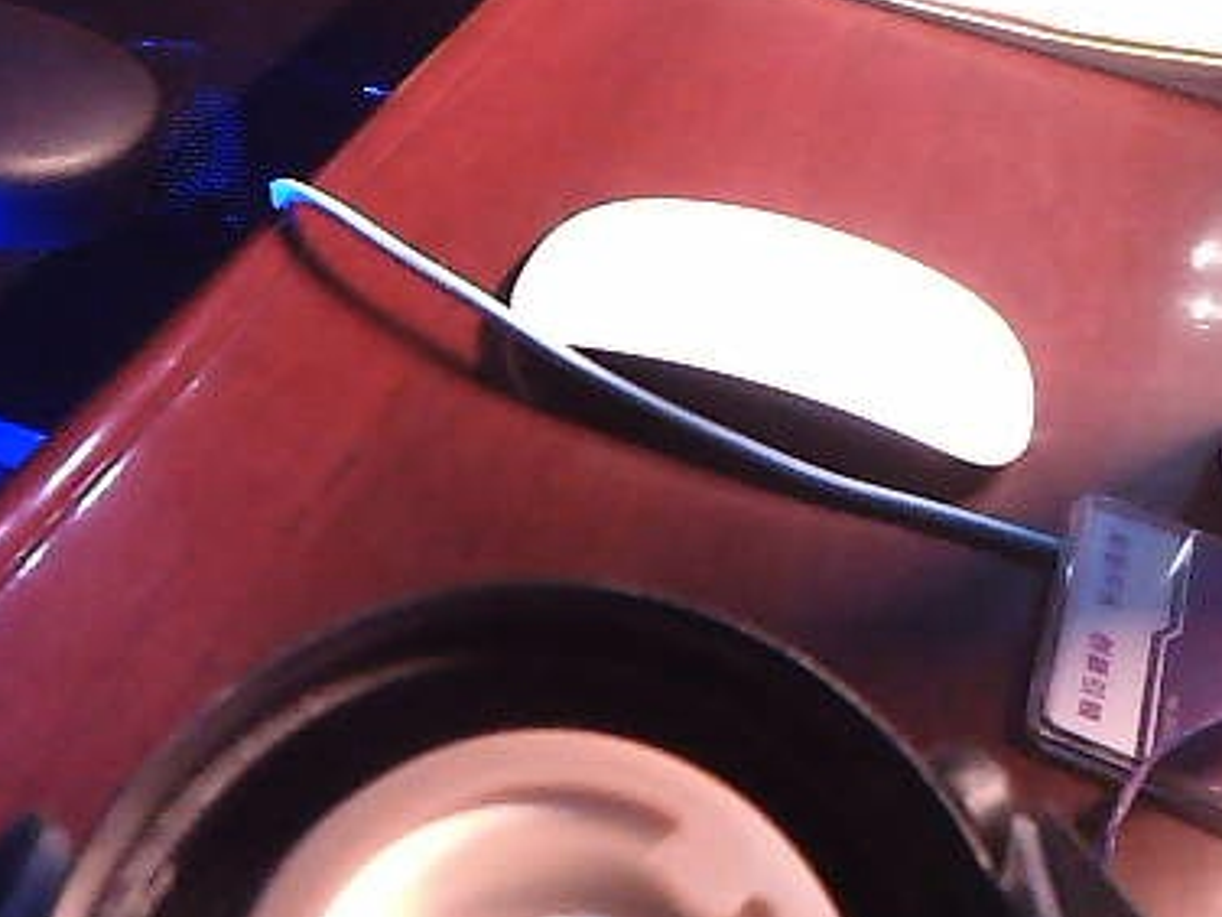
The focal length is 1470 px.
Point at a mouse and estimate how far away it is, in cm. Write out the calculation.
Location: (723, 307)
Edge pixels: (531, 252), (1032, 402)
Size in the image = sqrt((1032 - 531)**2 + (402 - 252)**2) = 523 px
Actual size ~ 11.5 cm
Distance from the camera = focal length * actual size / size in the image = 1470 * 11.5 / 523 = 32.3 cm
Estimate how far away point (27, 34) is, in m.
0.489
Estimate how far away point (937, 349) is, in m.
0.323
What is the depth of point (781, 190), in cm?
38.7
